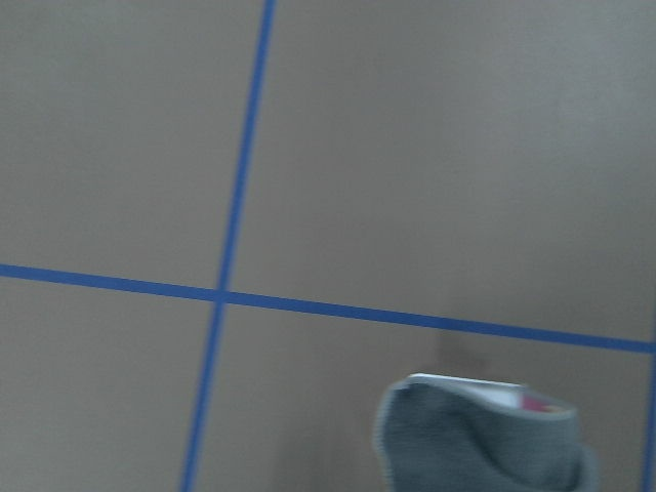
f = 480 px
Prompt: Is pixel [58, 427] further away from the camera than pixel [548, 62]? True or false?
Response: False.

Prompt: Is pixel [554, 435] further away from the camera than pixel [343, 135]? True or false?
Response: False.

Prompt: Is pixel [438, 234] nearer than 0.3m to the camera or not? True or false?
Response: False.

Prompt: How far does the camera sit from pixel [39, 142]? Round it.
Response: It's roughly 0.40m from the lens.

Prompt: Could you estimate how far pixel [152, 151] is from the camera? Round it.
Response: Approximately 0.41m.

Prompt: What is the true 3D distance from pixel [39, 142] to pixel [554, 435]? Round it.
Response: Estimated: 0.44m.

